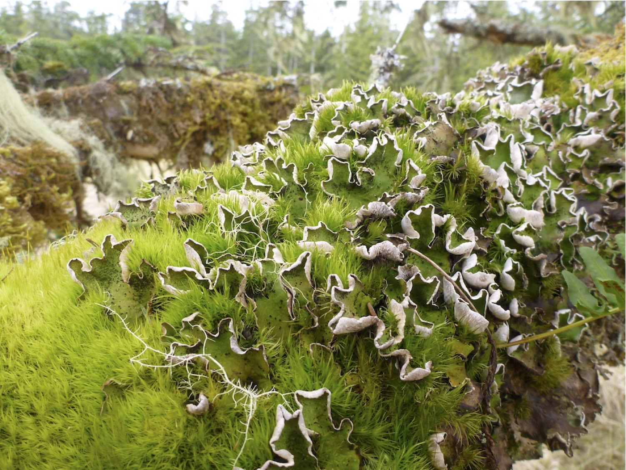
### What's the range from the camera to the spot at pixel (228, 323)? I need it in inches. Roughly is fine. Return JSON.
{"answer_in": 12}

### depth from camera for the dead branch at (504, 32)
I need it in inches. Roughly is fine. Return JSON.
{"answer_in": 56}

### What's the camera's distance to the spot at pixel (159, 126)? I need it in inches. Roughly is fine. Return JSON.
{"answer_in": 38}

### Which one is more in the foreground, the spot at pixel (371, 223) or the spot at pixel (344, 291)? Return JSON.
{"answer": "spot at pixel (344, 291)"}

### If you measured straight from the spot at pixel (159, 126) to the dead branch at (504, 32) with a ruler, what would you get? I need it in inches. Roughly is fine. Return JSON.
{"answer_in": 45}

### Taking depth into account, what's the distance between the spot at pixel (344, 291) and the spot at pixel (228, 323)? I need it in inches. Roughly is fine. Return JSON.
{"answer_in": 3}

